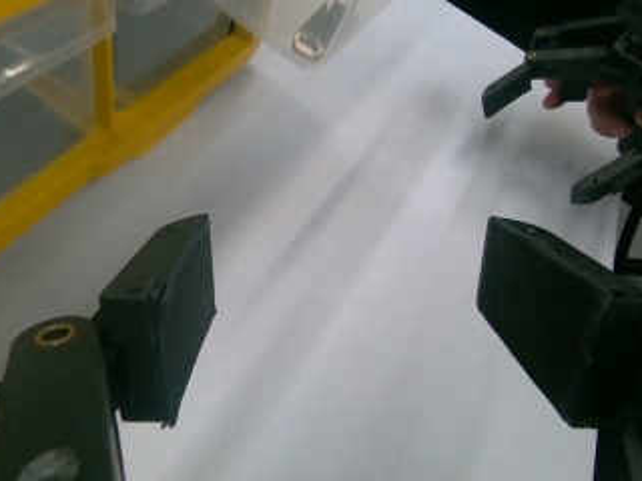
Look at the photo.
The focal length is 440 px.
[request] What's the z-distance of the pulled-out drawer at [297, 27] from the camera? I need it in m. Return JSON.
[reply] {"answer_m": 0.147}
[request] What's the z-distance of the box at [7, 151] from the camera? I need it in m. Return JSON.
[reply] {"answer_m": 0.168}
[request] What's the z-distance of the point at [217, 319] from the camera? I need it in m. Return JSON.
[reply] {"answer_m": 0.217}
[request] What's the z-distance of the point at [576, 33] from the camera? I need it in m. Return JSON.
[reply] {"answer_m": 0.311}
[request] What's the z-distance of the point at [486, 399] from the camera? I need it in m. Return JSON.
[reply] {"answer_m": 0.250}
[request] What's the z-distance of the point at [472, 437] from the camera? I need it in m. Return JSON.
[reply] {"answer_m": 0.235}
